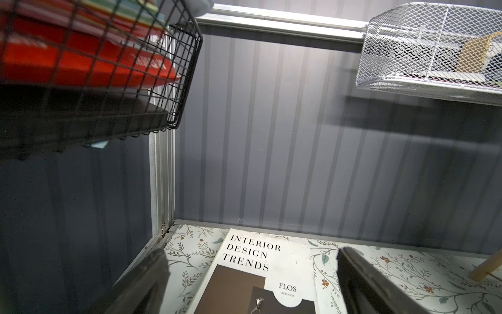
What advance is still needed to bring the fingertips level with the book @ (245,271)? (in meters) ~0.114 meters
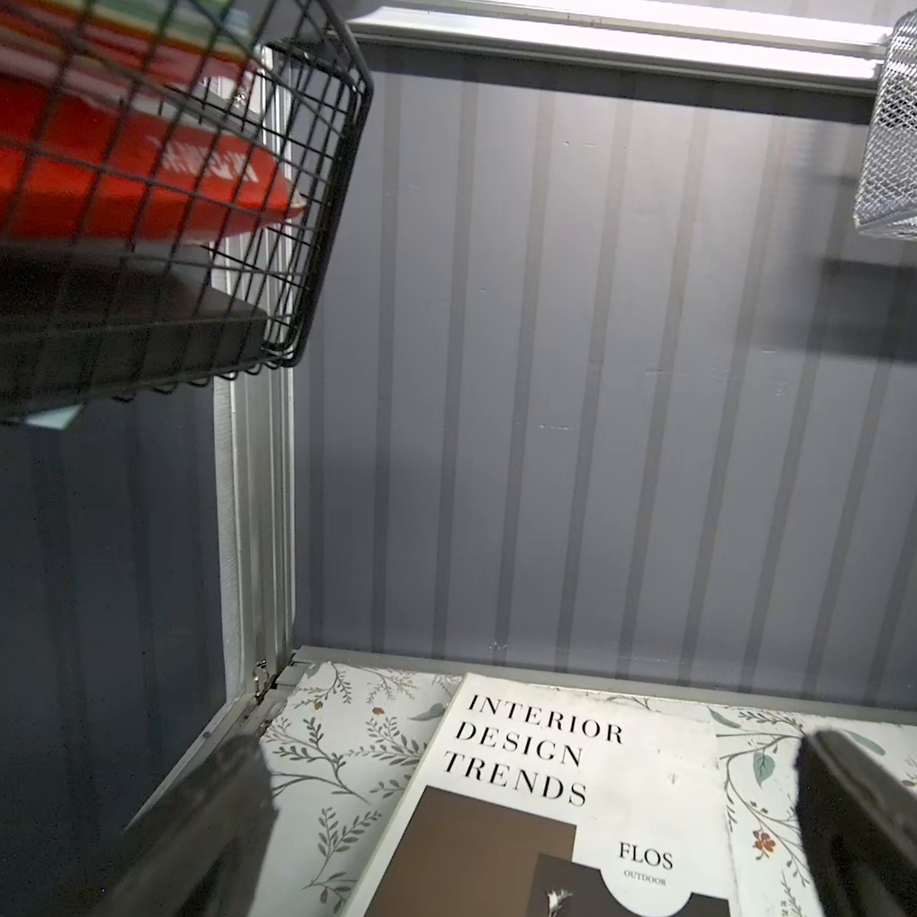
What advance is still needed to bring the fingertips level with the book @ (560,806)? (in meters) ~0.116 meters
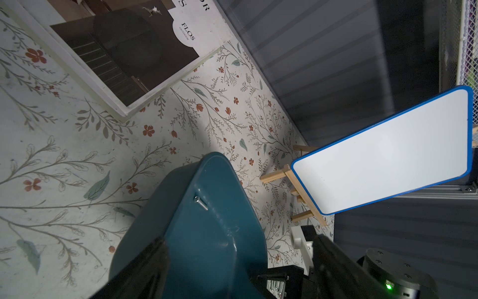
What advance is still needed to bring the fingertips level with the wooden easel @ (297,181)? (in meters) ~0.241 meters
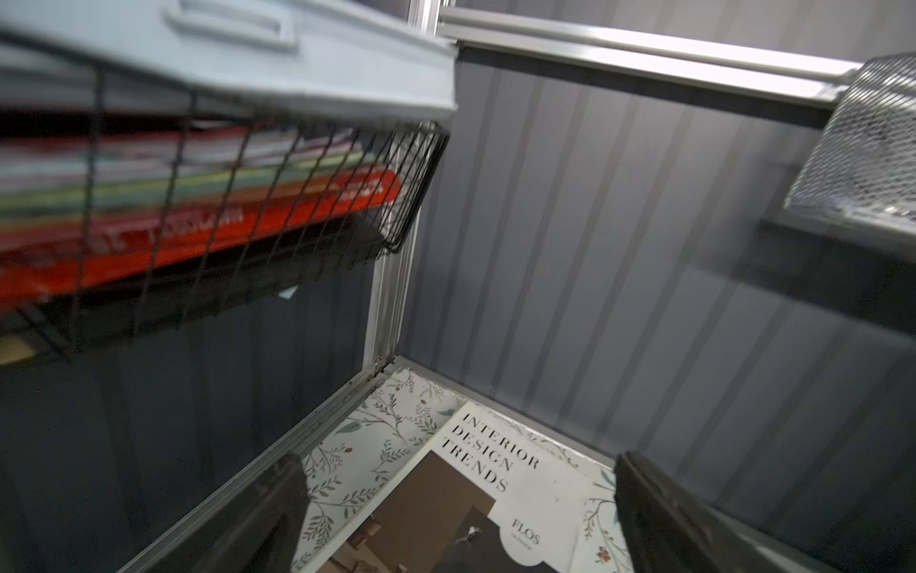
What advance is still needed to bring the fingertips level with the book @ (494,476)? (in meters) ~0.155 meters
